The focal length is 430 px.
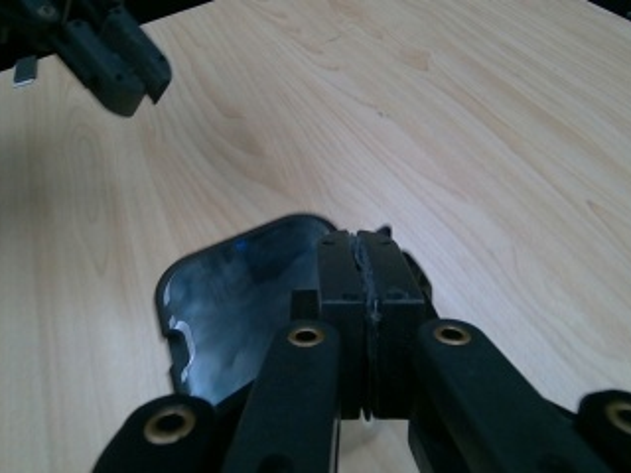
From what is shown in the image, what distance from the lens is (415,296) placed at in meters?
0.079

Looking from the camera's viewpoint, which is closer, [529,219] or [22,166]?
[529,219]

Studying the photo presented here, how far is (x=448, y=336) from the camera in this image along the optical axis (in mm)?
72

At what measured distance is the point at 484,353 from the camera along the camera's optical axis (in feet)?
0.214

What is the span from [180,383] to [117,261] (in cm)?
17.5

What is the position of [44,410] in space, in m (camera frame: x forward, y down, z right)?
(0.225, 0.092, -0.143)

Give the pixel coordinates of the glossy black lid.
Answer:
(235,300)

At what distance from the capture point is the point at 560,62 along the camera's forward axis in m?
0.350

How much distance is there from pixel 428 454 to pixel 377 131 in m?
0.285

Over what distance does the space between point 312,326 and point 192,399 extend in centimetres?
2.3

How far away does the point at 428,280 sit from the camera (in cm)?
24.4

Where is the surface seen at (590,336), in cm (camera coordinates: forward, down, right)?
(21.6, 5.1, 14.0)

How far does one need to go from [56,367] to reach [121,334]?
0.125 ft

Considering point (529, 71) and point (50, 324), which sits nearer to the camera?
point (50, 324)

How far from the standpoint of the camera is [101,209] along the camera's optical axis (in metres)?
0.308

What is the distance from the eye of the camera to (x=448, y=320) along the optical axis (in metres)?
0.074

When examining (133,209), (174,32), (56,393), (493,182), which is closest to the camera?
(56,393)

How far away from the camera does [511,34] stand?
1.253 ft
